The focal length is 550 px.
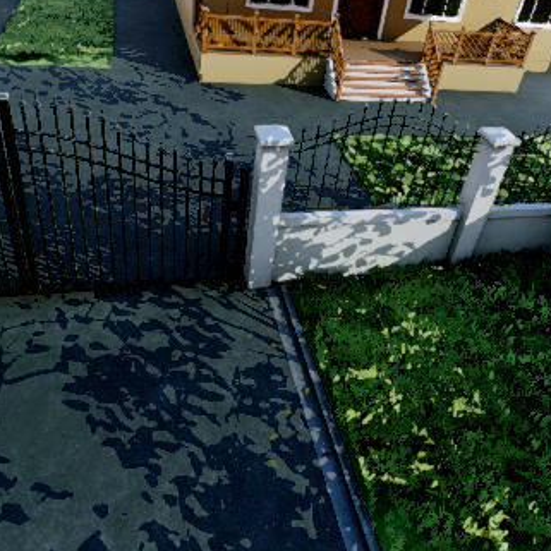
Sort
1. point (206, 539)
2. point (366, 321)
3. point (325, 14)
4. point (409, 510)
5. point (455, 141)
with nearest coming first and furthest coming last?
point (206, 539) → point (409, 510) → point (366, 321) → point (455, 141) → point (325, 14)

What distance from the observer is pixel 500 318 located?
8.07 meters

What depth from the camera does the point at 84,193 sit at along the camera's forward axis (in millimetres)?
9824

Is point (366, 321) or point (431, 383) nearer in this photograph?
point (431, 383)

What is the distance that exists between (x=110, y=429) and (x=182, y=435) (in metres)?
0.79

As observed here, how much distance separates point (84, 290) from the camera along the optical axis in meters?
7.94

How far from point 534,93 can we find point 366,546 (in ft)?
52.0

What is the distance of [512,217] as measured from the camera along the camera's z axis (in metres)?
8.81

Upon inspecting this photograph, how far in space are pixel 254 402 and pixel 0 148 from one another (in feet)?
13.7

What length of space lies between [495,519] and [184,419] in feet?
11.5

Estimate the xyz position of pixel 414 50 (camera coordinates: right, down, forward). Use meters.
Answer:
(4.31, -6.98, 16.21)

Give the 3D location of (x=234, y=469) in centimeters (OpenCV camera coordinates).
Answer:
(-43, 204, 613)

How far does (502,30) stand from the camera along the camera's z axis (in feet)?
55.6

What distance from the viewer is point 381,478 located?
6.16 meters

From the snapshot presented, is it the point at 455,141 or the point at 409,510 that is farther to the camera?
the point at 455,141

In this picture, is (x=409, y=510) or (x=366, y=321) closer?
(x=409, y=510)

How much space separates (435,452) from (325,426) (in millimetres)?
1283

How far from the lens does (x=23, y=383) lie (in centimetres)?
665

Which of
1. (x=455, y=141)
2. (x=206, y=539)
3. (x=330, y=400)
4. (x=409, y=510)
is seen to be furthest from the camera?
(x=455, y=141)

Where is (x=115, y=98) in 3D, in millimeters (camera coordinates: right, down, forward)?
(-3807, -4287, 12972)

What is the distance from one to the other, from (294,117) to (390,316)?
277 inches

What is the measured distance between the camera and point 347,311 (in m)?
8.06

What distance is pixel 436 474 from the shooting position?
20.5 feet
